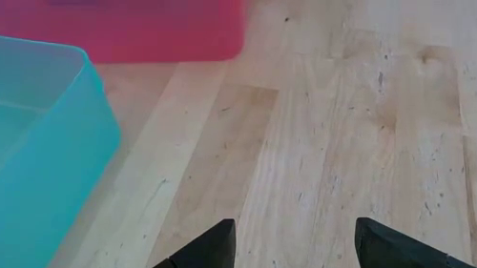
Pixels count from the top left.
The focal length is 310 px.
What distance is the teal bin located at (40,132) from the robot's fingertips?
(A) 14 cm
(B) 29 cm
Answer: (A)
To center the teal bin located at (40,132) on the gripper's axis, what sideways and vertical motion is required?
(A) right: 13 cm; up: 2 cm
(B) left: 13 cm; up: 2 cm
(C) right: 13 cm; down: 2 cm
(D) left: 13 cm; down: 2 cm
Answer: (B)
